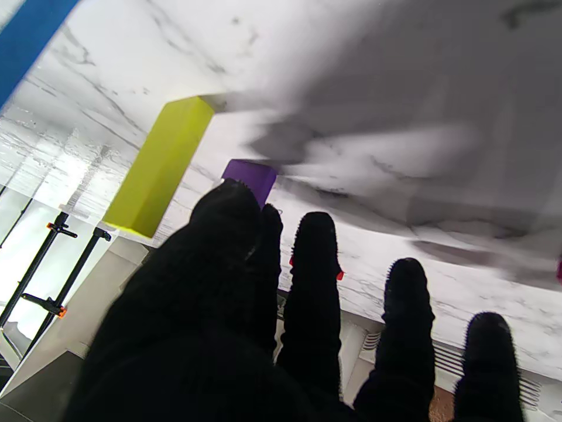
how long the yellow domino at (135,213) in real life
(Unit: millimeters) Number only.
43
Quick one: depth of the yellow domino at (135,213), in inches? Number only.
3.4
